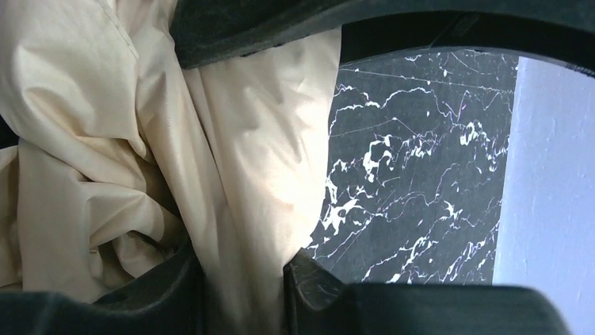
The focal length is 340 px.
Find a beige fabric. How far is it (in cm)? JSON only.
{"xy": [156, 142], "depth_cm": 9.5}
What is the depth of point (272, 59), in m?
0.096
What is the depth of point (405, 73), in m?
0.273
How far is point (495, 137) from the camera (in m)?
0.457
